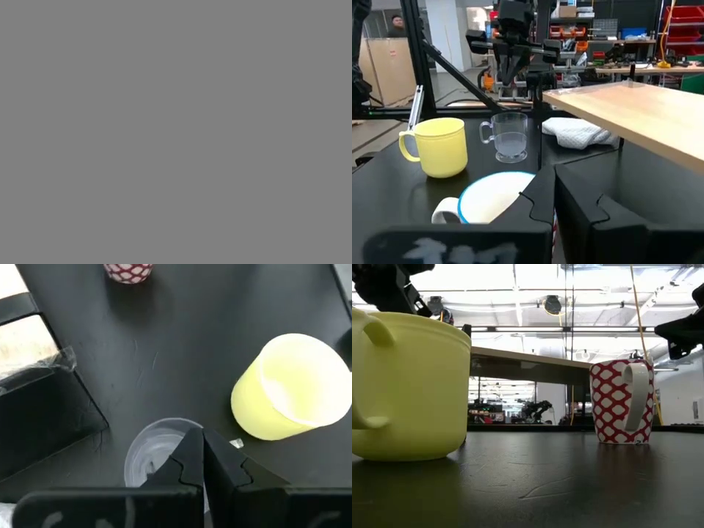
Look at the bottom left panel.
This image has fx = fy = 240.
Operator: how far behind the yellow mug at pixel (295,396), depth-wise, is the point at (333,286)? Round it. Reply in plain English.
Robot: My estimate is 12 cm.
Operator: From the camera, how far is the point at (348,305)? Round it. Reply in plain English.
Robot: Maybe 36 cm.
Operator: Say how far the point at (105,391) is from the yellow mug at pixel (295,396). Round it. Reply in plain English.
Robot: Somewhere around 21 cm.
